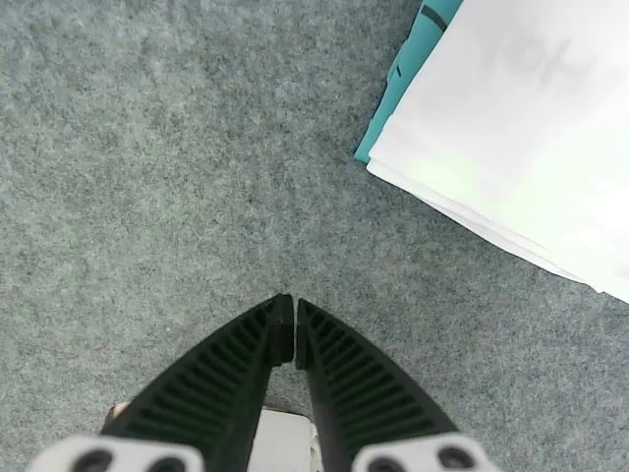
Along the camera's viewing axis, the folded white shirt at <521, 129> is 18 cm out.
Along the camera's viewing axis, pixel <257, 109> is 21 cm out.
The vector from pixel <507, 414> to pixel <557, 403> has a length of 3 cm.
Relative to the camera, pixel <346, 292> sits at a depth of 24 cm.
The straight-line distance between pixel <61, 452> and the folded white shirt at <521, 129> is 19 cm.
